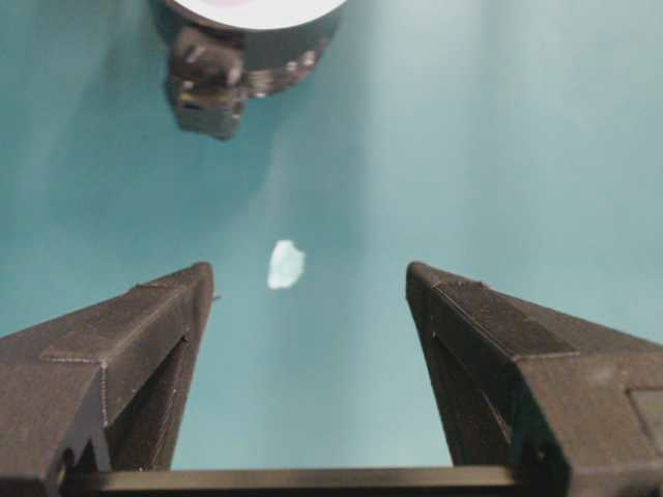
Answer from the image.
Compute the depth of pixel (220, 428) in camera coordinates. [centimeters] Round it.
Roughly 24 cm.

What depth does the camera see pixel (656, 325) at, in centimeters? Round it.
Pixel (656, 325) sits about 26 cm away.

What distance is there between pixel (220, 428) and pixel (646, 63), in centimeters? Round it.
Best guess: 23 cm.

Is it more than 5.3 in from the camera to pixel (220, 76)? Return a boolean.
True

